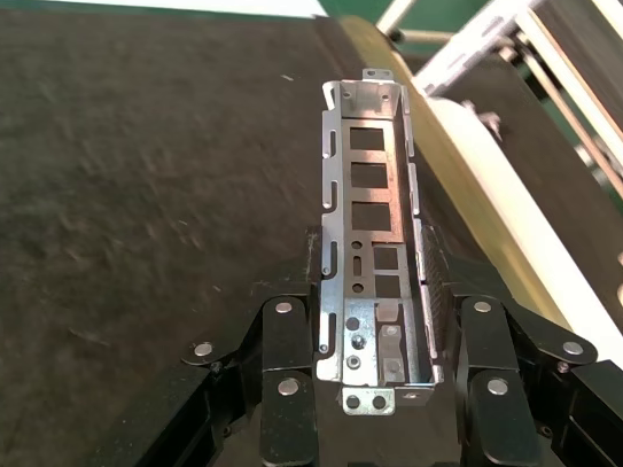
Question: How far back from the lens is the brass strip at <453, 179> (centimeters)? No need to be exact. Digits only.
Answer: 35

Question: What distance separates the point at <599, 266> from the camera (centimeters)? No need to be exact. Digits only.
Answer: 122

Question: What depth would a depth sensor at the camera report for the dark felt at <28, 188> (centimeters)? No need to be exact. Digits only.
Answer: 21

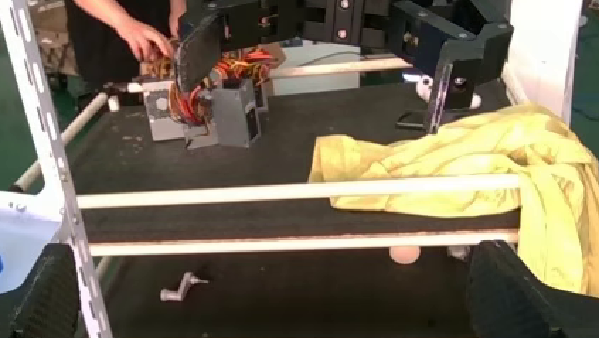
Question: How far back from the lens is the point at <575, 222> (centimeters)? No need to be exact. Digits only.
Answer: 107

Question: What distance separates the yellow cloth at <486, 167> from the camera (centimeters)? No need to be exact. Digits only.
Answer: 111

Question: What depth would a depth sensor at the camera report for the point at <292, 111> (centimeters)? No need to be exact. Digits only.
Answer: 163

